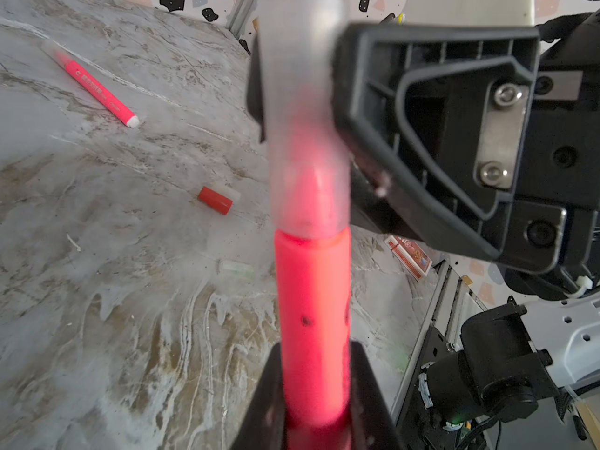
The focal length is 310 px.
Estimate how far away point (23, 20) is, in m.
0.379
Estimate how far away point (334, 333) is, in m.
0.061
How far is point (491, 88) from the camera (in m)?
0.091
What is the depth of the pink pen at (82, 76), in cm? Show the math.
Physical size ~ 14.8 cm
Endpoints: (44, 41), (137, 126)
Size in the image = sqrt((137 - 44)**2 + (126 - 41)**2) = 126 px
Distance from the camera = focal length * physical size / size in the image = 310 * 14.8 / 126 = 36.4 cm
